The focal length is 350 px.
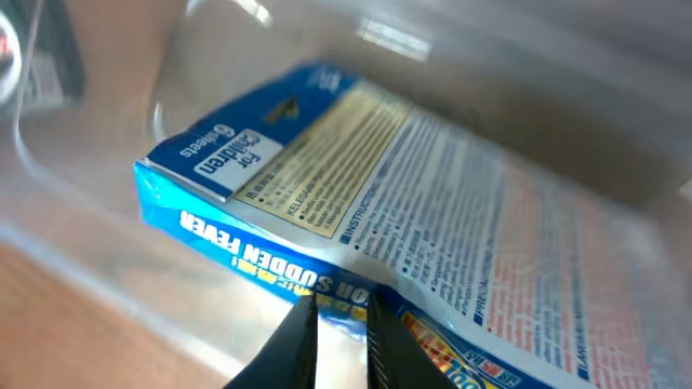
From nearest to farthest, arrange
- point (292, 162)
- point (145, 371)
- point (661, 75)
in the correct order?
point (292, 162), point (661, 75), point (145, 371)

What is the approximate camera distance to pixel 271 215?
9.7cm

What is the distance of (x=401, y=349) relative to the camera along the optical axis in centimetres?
6.4

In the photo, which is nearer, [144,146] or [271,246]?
[271,246]

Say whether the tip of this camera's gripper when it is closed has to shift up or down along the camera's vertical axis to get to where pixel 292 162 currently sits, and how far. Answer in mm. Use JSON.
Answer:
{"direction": "up", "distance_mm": 45}

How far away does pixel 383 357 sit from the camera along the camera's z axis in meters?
0.065

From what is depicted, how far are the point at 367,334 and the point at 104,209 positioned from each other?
0.209 m

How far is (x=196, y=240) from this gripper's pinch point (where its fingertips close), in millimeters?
48

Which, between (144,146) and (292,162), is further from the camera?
(144,146)

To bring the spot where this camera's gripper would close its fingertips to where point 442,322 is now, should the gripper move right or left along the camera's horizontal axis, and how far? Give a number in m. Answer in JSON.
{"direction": "right", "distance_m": 0.026}

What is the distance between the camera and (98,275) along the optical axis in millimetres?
233

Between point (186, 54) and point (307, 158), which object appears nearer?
point (307, 158)

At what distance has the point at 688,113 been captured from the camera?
0.149 m

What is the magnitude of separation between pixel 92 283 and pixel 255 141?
200 mm

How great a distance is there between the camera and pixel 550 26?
154 mm

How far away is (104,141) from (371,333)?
21.2cm

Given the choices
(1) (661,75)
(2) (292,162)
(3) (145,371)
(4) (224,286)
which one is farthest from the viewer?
(3) (145,371)

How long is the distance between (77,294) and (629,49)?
0.346 meters

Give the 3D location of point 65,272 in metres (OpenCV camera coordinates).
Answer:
(-0.191, 0.055, 0.239)

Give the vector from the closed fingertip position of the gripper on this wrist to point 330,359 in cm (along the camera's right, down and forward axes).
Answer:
(-0.7, 6.4, 11.3)

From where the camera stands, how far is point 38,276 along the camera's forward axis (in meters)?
0.245

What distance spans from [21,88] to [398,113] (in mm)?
221

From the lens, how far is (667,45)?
0.146 metres

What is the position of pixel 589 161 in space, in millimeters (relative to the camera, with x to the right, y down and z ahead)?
(114, -15, 160)

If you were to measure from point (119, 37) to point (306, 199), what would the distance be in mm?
174

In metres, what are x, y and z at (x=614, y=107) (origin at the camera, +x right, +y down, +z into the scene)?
(0.121, -0.038, 0.154)

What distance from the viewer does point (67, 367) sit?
0.838 ft
